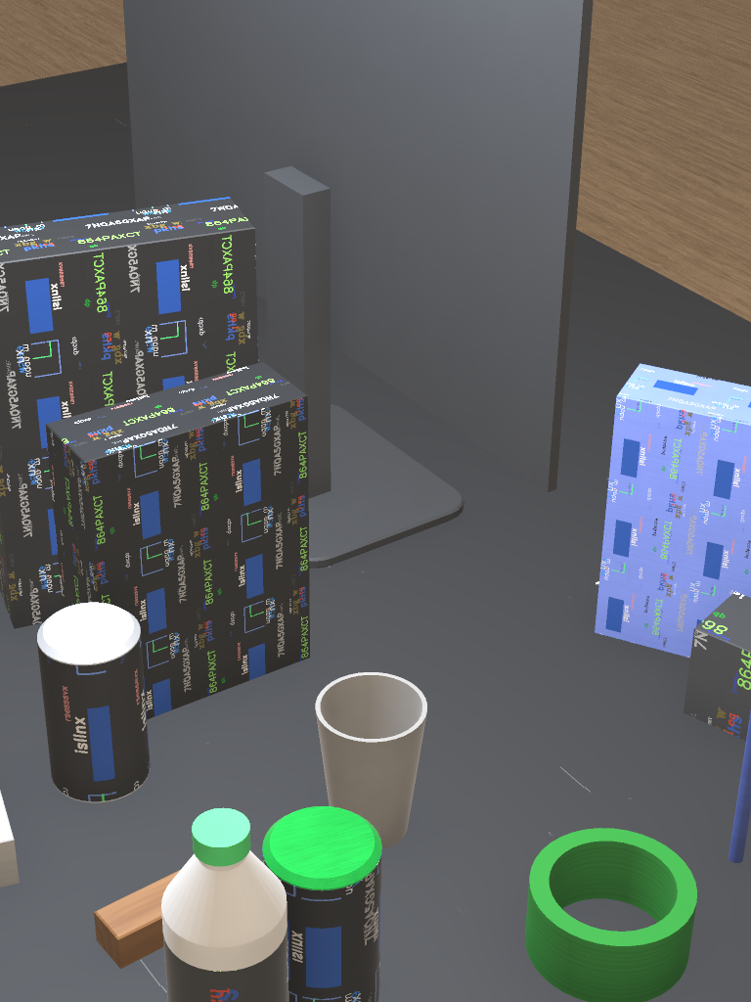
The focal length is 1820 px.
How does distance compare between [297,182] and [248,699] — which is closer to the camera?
[248,699]

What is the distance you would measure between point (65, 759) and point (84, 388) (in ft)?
0.881

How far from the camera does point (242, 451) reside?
1.221 meters

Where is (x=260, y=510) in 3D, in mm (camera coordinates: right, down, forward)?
(-79, 6, 1254)

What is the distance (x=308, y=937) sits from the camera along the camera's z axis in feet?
3.272

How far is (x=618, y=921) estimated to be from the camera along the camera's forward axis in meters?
1.123

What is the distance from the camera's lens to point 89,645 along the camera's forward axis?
1154 mm

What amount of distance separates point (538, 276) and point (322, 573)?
347mm

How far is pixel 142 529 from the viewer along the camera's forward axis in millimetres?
1203

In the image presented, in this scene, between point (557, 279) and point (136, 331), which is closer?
point (557, 279)

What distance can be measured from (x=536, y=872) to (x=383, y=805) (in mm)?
112

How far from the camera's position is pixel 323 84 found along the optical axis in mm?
1355

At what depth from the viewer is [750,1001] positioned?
42.09 inches

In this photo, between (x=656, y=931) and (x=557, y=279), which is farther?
(x=557, y=279)

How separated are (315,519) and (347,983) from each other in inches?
21.17

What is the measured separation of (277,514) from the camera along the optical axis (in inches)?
49.78

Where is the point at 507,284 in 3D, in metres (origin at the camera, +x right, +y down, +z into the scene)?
(0.089, -0.147, 1.238)
